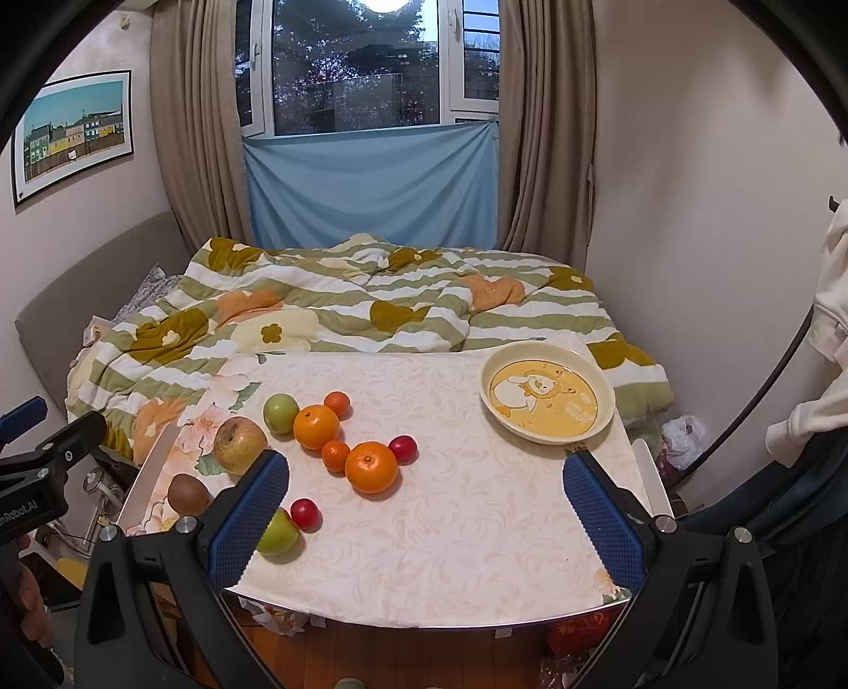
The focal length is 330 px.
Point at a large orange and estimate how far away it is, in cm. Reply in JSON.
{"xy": [369, 465], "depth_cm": 32.9}
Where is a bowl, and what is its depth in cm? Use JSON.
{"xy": [537, 398], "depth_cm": 44.5}
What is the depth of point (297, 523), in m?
0.294
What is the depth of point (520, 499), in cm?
33.1
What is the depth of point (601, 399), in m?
0.421
